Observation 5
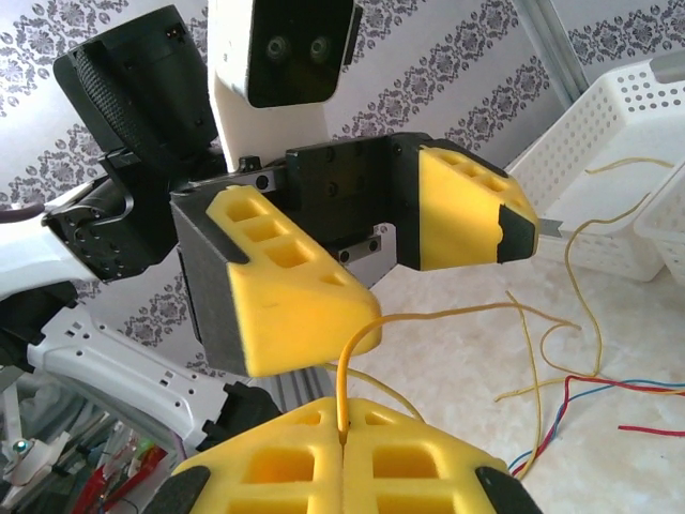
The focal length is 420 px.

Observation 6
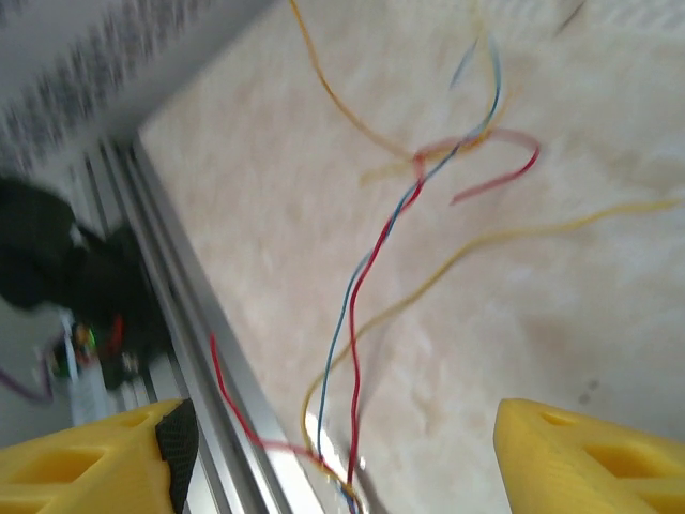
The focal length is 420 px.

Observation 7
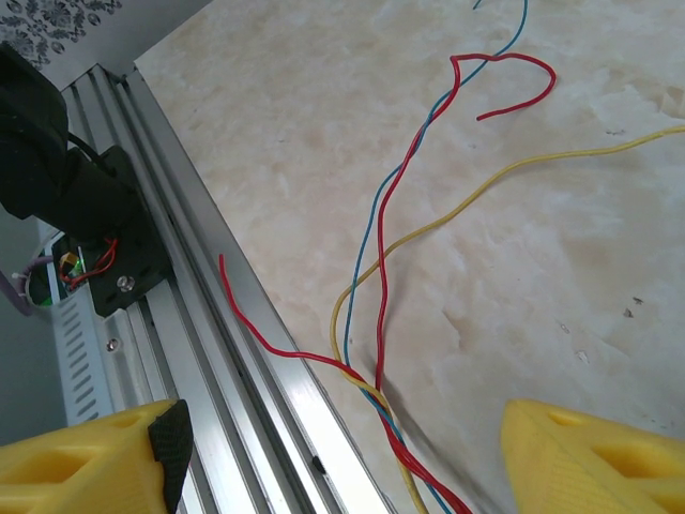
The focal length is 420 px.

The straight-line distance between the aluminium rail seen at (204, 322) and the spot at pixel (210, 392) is 0.052 meters.
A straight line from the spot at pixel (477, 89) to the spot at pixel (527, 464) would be 0.290 meters long.
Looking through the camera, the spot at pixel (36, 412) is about 0.324 meters away.
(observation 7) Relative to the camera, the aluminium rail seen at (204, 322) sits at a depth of 0.303 meters.
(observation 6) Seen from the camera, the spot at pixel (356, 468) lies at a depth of 0.248 meters.
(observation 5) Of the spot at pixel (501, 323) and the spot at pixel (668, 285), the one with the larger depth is the spot at pixel (501, 323).
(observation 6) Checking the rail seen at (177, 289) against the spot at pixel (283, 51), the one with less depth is the rail seen at (177, 289).
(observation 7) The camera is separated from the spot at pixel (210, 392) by 0.273 meters.
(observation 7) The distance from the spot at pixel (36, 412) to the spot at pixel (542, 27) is 0.487 meters.
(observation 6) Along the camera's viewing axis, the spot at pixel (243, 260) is 0.370 meters out.
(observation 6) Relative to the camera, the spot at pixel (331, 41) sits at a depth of 0.463 meters.
